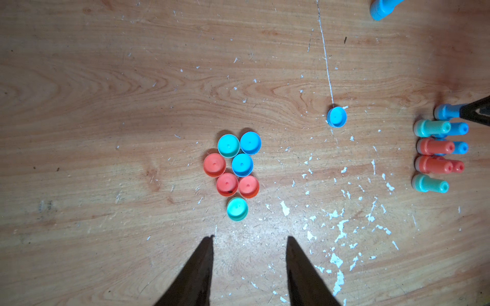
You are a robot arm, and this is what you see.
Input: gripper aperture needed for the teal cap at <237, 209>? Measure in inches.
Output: Around 1.0 in across.
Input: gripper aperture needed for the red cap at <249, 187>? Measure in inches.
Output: Around 1.0 in across.
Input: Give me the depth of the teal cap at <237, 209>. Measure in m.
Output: 0.211 m, roughly.
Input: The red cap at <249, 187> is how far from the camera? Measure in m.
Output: Roughly 0.214 m.
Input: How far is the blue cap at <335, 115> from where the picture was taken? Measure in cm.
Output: Maybe 23.9 cm.
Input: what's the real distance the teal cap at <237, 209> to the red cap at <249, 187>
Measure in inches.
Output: It's about 1.1 in.
